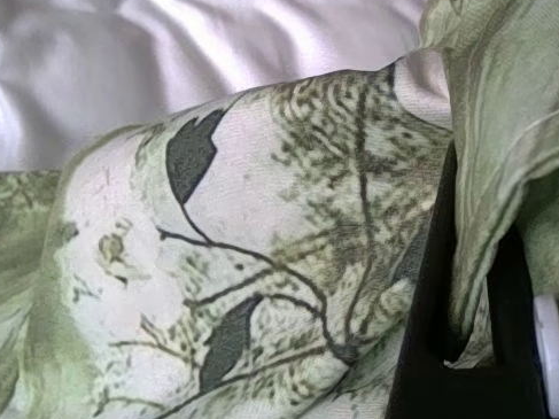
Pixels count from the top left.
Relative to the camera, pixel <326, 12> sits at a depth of 35 centimetres.
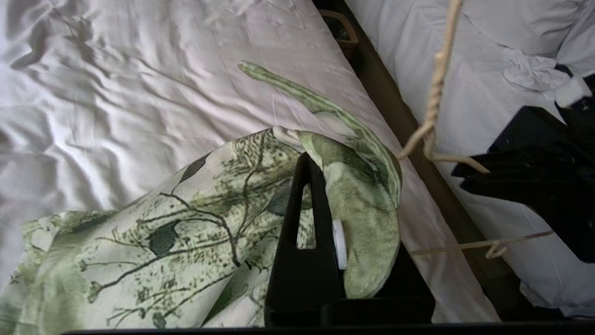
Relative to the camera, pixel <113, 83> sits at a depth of 40 centimetres.
